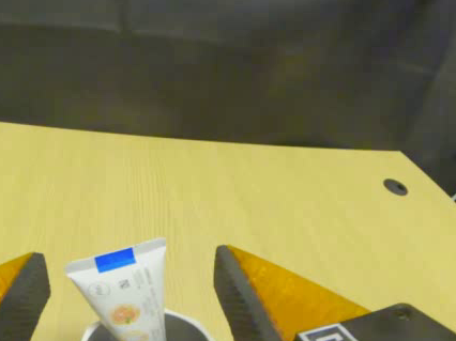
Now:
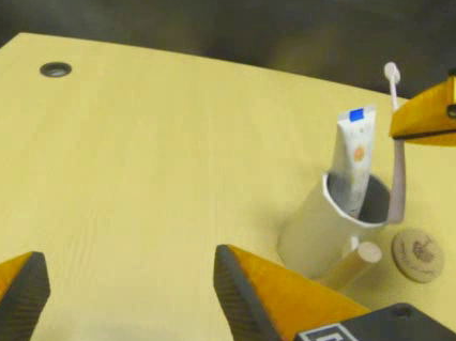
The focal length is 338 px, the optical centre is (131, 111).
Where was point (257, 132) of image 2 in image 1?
[84, 231]
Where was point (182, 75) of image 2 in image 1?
[16, 154]
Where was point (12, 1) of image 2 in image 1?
out of view
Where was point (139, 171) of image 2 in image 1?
out of view
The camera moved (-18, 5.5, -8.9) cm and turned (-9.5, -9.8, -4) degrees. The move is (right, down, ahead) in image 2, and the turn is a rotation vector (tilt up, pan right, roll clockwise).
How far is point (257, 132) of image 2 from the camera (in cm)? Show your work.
Match in image 1: (84, 231)
Lens distortion: too large to triangulate
Depth ≈ 46.6 cm
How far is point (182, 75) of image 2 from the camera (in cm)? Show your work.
Match in image 1: (16, 154)
Lens distortion: too large to triangulate
Depth ≈ 59.8 cm
